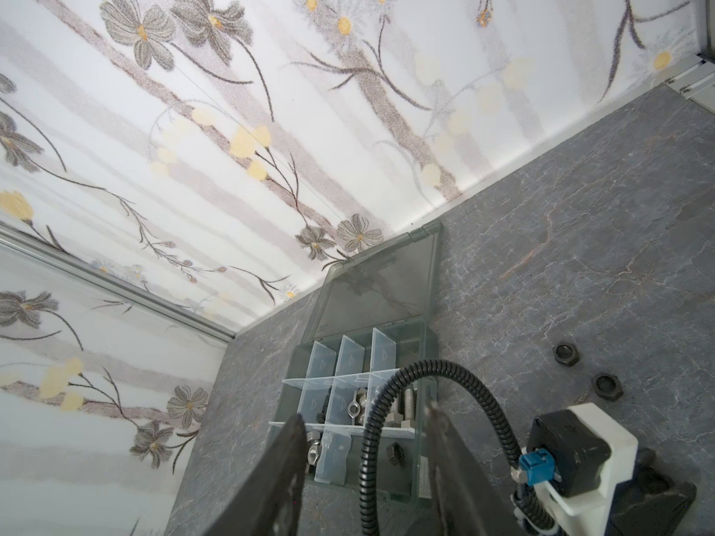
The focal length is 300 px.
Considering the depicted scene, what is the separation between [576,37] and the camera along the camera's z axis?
1.317ft

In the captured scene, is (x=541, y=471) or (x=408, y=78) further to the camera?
(x=408, y=78)

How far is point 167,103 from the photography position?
1.658 ft

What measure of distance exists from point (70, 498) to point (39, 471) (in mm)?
80

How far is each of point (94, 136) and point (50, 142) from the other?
8.8 centimetres

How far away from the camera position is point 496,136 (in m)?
0.50

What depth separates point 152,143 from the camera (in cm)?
55.7

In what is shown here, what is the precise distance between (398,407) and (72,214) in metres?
0.79

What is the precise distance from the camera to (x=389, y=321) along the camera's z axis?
0.52 metres

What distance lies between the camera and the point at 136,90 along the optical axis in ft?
1.62

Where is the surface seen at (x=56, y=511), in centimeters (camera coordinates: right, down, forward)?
(-59.2, 44.7, 62.9)

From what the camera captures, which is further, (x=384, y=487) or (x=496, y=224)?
(x=496, y=224)

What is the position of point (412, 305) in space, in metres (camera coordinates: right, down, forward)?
(0.093, 0.057, 0.505)

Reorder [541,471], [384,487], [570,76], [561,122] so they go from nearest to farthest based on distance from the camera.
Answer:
1. [541,471]
2. [384,487]
3. [570,76]
4. [561,122]

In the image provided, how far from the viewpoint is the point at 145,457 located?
0.76 m

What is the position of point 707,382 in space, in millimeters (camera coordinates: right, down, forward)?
(285, 88, 242)

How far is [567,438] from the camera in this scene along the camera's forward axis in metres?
0.17

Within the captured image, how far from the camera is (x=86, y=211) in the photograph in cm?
67.3

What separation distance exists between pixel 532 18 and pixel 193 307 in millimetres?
992

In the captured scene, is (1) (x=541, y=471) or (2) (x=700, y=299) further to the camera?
(2) (x=700, y=299)

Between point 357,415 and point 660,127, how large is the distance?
20.91 inches

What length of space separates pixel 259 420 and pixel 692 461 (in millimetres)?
642

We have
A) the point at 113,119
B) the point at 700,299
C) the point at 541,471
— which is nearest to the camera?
the point at 541,471
